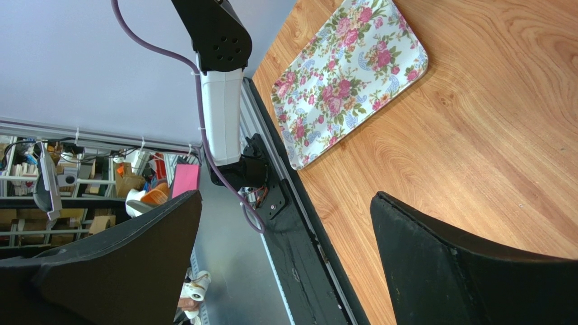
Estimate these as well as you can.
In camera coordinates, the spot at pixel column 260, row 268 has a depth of 62.9 cm.
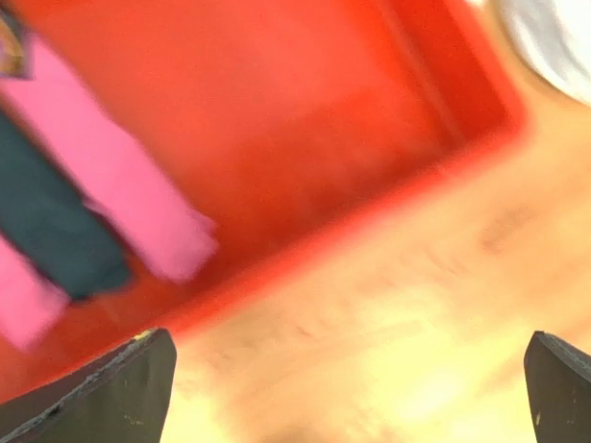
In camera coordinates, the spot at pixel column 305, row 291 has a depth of 44.8 cm.
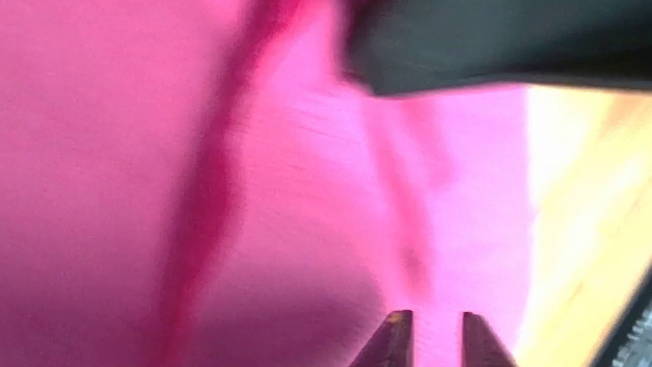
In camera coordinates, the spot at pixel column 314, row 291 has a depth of 14.4 cm.
